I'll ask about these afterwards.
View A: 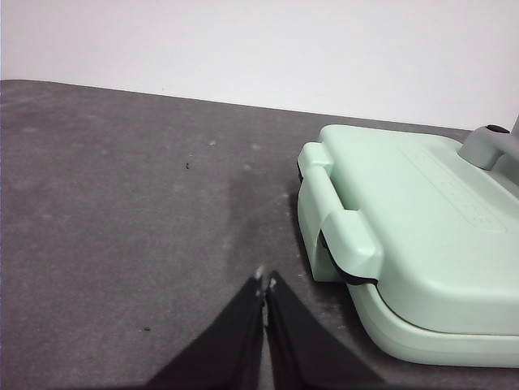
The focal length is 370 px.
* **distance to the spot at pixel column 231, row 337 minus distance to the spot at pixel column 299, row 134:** -52.3 centimetres
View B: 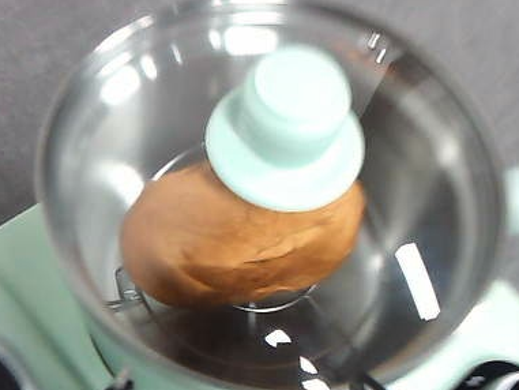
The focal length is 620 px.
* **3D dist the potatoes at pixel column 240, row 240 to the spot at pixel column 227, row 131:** 3.4 centimetres
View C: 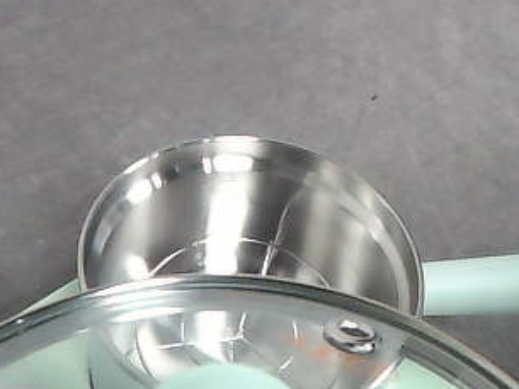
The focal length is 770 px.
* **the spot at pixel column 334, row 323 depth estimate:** 17.8 centimetres
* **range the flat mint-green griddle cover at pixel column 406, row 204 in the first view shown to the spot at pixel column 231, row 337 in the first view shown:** 21.8 centimetres
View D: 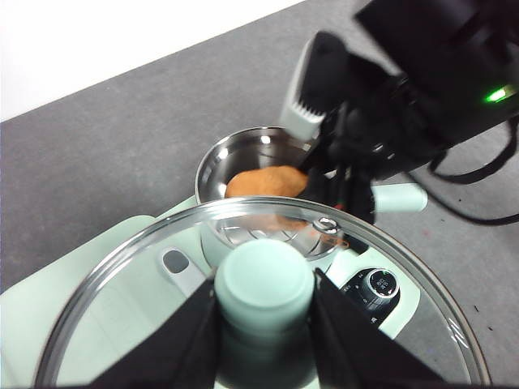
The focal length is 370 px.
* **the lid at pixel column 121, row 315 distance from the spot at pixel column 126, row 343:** 2.4 centimetres
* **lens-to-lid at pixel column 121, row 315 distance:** 31.7 centimetres
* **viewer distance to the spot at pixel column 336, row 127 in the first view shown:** 39.2 centimetres
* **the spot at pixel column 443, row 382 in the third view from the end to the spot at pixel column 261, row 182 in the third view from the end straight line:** 14.4 centimetres
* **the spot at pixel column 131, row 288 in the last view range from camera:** 33.2 centimetres
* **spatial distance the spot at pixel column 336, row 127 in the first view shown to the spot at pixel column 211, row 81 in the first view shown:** 35.6 centimetres
